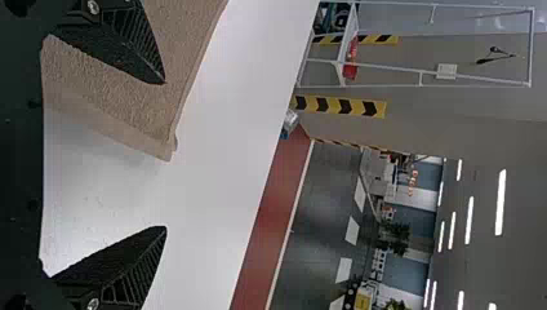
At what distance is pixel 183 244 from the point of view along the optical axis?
33.0 centimetres

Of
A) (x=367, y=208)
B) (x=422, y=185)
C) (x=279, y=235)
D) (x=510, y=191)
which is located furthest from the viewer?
(x=422, y=185)

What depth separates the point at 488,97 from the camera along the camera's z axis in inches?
72.02

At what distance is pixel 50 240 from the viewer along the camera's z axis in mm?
202

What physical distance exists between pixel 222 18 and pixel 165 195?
213mm

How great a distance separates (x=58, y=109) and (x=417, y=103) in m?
2.169

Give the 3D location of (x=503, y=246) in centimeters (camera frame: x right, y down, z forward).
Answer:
(391.1, 159.5, 480.2)

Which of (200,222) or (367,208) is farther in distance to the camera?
(367,208)

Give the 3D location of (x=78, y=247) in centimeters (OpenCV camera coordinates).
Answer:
(-15.8, 7.4, 22.0)

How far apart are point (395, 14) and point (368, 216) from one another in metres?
7.489

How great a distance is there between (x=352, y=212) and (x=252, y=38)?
6.430 meters

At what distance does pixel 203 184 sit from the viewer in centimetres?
34.6

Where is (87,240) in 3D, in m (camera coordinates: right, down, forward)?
(-0.155, 0.071, 0.225)

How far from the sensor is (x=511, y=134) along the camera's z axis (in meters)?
1.883

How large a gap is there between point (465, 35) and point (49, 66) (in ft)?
8.384

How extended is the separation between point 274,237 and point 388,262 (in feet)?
39.790

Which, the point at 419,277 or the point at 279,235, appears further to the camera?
the point at 419,277

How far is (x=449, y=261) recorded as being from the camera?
867.5cm

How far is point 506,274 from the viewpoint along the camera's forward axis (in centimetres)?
451.1

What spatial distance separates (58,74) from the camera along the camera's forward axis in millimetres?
184

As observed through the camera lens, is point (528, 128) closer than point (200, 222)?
No

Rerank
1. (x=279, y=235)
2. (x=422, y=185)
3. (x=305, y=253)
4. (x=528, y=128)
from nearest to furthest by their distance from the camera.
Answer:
(x=528, y=128), (x=279, y=235), (x=305, y=253), (x=422, y=185)

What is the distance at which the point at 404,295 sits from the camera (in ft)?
39.876
